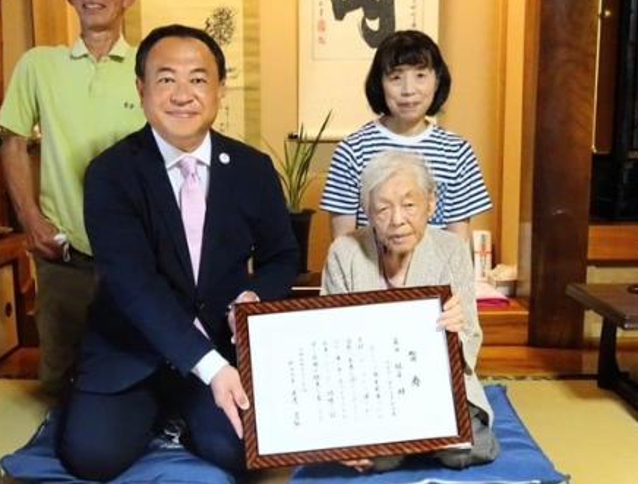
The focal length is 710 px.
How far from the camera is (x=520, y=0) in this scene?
134 inches

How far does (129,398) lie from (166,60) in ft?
2.90

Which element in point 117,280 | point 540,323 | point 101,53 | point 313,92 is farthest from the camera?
point 313,92

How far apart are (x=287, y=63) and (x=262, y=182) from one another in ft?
6.43

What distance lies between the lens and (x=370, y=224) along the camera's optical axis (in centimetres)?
189

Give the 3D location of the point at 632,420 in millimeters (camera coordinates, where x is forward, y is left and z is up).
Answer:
(2341, -1009, -572)

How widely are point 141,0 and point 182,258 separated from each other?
2.26 m

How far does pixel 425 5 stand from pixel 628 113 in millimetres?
1130

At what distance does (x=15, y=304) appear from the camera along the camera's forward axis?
10.2 feet

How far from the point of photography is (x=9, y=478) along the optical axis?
1882mm

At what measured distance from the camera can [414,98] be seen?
2.11 metres

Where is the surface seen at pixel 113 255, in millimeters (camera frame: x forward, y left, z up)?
(1764, 510, -32)

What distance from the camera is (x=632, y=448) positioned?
2130 mm

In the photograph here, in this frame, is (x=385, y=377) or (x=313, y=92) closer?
(x=385, y=377)

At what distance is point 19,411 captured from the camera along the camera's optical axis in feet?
7.95

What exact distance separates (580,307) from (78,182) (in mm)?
2110

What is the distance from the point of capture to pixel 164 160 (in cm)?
183

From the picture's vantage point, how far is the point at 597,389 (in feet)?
8.58

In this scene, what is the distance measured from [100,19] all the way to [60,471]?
1.34 meters

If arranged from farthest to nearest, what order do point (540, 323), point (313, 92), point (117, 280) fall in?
point (313, 92) > point (540, 323) > point (117, 280)

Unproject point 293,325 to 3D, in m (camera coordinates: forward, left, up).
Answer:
(1.75, 0.06, -0.20)

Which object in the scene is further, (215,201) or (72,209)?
(72,209)

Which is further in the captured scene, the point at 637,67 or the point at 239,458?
the point at 637,67
